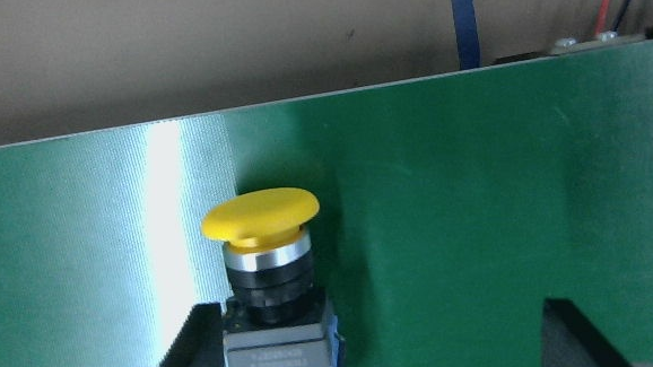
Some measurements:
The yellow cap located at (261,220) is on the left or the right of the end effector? Left.
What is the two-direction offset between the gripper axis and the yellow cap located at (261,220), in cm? 3.7 cm left; 2.6 cm up.
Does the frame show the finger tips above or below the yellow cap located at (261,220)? Below.
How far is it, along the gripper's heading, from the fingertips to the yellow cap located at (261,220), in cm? About 1.0 cm.
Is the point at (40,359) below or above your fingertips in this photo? Below.
